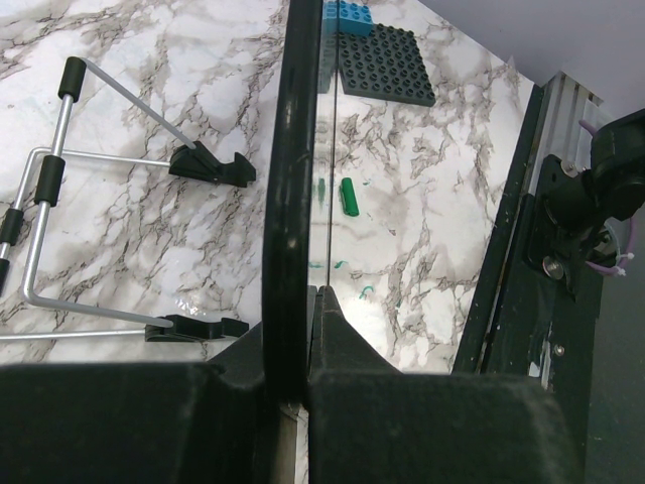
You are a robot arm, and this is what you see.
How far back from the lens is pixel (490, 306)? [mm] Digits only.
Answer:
424
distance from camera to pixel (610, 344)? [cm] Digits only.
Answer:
45.2
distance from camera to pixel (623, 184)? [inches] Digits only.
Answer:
15.4
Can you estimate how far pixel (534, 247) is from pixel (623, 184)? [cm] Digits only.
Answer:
11.1
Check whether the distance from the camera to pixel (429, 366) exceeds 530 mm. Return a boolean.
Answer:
false
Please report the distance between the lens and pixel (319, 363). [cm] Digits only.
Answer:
8.0
